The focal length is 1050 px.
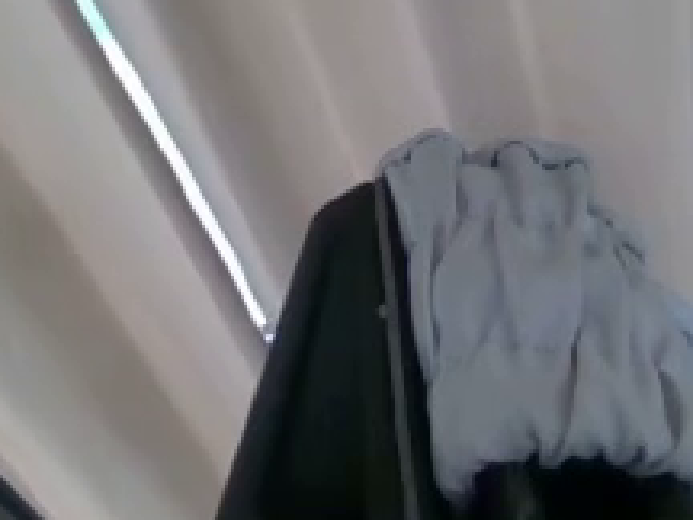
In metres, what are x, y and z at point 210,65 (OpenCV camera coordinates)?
(-0.094, -0.132, 0.712)

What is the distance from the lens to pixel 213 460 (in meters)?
1.116

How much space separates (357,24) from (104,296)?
353mm

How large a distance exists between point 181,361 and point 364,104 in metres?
0.324

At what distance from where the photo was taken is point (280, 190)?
0.822 metres

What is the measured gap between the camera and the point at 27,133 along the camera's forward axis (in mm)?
760

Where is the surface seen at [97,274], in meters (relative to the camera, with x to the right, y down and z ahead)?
(-0.214, 0.012, 0.893)

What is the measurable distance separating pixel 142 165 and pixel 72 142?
0.174ft

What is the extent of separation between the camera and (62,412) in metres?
0.953

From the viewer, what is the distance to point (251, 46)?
732 millimetres

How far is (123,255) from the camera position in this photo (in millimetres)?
851

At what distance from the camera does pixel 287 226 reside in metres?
0.841

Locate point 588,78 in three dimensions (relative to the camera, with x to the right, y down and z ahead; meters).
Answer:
(0.184, -0.140, 0.809)

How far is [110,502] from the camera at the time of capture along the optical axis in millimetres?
1057

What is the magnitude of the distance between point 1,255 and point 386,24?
35.9 centimetres

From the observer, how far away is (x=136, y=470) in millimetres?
1059
